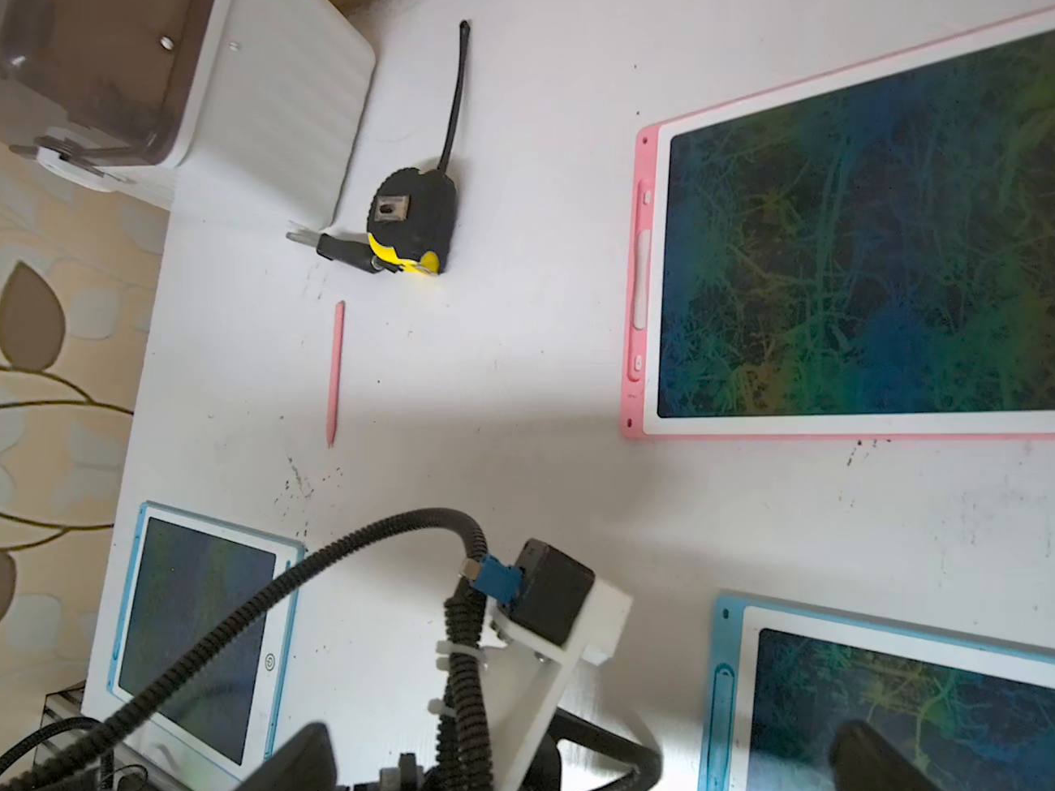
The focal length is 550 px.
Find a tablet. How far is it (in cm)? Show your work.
Position in the image: (988, 235)
Endpoints: (973, 32), (977, 435)
Size in pixels = √((977 − 973)² + (435 − 32)²) = 403 px
Physical size ≈ 18.8 cm
Depth = focal length × physical size ÷ size in pixels = 550 × 18.8 ÷ 403 = 25.7 cm
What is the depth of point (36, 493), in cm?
63.8
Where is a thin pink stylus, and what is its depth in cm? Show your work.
Position in the image: (333, 390)
Endpoints: (330, 447), (339, 301)
Size in pixels = √((339 − 330)² + (447 − 301)²) = 146 px
Physical size ≈ 11.9 cm
Depth = focal length × physical size ÷ size in pixels = 550 × 11.9 ÷ 146 = 44.8 cm
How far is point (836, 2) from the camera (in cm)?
30.4
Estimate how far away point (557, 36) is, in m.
0.398
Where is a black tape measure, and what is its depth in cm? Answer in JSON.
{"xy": [410, 228], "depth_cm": 40.0}
